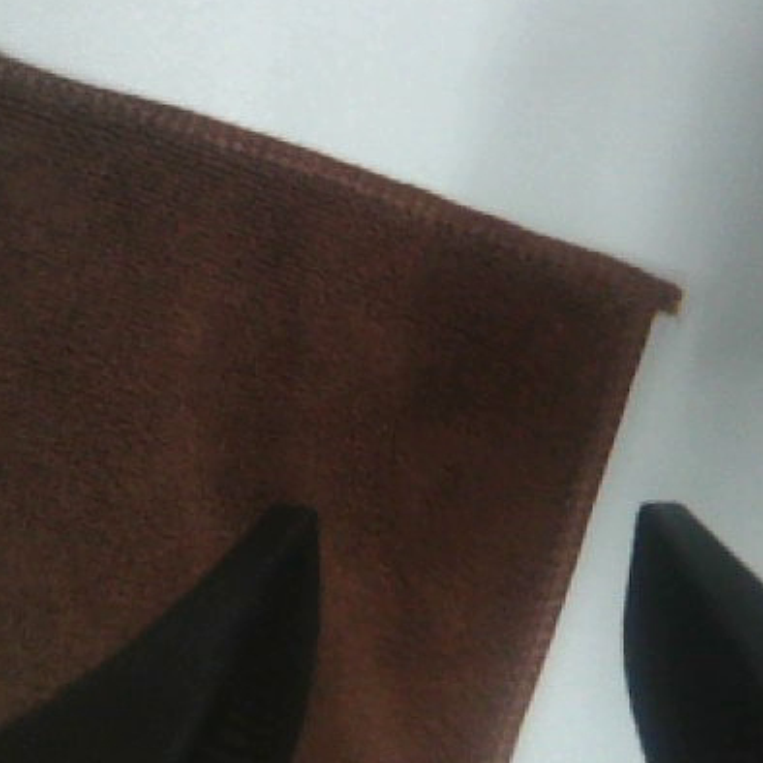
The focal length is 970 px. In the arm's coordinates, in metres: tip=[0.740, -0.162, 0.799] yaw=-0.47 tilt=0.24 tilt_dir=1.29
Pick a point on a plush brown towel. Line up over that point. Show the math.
Plush brown towel: pixel (148, 322)
Going straight down, the gripper lands at: (480, 463)
Offset right in the picture: about -0.058 m
Offset up in the picture: about 0.024 m
Picture right, in the arm's axes = (cos(yaw), sin(yaw)) = (cos(-0.47), sin(-0.47)) = (0.892, -0.453)
Picture up, in the arm's axes = (-sin(yaw), cos(yaw)) = (0.453, 0.892)
Move = offset right * picture right + offset up * picture up = -0.058 * (0.892, -0.453) + 0.024 * (0.453, 0.892) = (-0.041, 0.048) m
New position = tip + move = (0.740, -0.162) + (-0.041, 0.048) = (0.699, -0.114) m
Length of the move = sqrt((-0.041)^2 + 0.048^2) = 0.063 m
Already lined up (within 0.02 m)? 0.063 >= 0.02, so no
